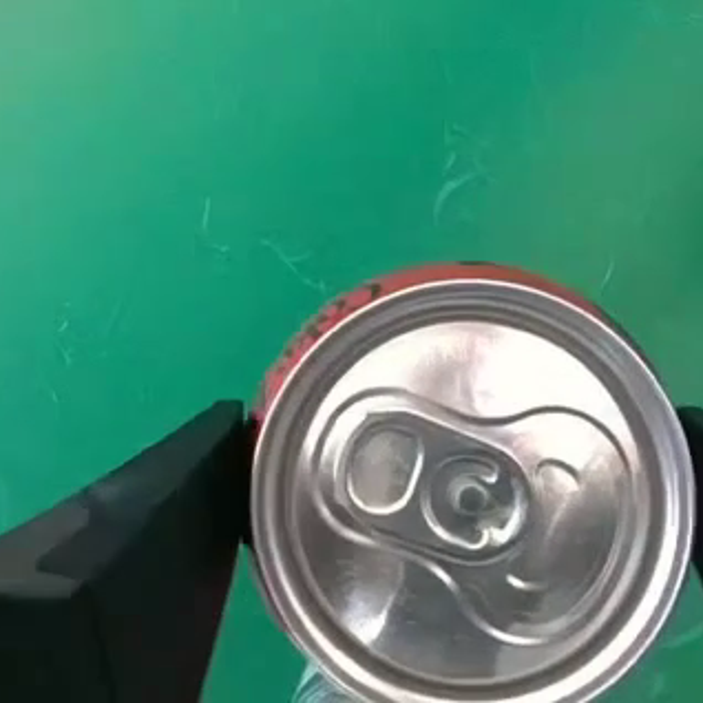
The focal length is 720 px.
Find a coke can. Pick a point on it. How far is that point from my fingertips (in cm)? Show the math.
Where the fingertips would meet: pixel (461, 436), depth ≈ 11.0 cm
Coke can: pixel (474, 474), depth ≈ 8.6 cm
Forward = object depth - fingertip depth = 8.6 - 11.0 = -2.4 cm
Right of the fingertips ≈ -0.1 cm
Down from the fingertips ≈ 0.1 cm
Total distance = √(forward² + right² + down²) = √((-2.4)² + (-0.1)² + 0.1²) = 2.4 cm
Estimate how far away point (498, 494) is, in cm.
8.6
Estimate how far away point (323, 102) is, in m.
0.22
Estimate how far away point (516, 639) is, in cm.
8.5
